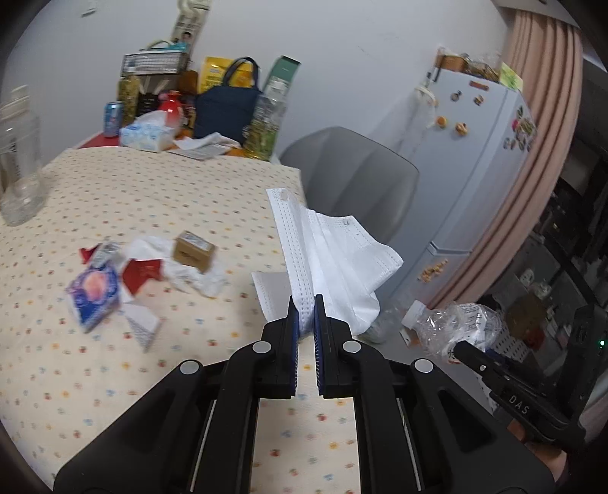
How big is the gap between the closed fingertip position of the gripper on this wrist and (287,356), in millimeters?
56

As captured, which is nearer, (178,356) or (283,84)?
(178,356)

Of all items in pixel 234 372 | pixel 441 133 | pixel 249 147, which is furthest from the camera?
pixel 441 133

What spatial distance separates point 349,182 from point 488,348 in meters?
0.651

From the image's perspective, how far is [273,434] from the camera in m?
0.148

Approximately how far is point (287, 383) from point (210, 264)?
236 mm

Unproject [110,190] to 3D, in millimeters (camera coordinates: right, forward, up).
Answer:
(-353, 309, 96)

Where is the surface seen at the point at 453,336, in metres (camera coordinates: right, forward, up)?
(0.146, 0.181, -0.091)

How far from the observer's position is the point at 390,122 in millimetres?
1056

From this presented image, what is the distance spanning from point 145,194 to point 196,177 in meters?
0.125

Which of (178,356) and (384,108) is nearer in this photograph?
(178,356)

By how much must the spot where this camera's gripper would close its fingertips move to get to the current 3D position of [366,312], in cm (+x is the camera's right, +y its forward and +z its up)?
(3.7, 0.0, -0.6)

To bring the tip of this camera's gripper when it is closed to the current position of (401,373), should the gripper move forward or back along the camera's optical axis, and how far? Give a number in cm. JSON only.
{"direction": "back", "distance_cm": 6.3}

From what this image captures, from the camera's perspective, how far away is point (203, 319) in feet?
0.712

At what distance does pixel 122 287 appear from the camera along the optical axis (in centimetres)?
15.9

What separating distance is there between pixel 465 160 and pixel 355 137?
0.534m

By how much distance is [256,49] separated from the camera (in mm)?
711

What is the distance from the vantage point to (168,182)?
0.390m

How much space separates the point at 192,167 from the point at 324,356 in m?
0.514

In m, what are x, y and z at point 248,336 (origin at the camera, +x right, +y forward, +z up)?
(-0.056, 0.221, -0.096)

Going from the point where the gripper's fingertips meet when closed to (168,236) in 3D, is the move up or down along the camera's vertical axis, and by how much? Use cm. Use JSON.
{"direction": "up", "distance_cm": 4.4}

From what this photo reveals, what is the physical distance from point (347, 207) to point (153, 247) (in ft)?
1.923

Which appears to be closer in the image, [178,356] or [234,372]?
[234,372]

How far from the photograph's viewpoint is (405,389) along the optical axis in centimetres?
6.1

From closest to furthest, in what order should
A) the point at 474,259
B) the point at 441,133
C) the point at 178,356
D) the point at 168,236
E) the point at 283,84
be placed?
the point at 178,356, the point at 168,236, the point at 283,84, the point at 441,133, the point at 474,259

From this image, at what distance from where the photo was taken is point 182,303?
0.221 metres

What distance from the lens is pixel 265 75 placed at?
800 millimetres
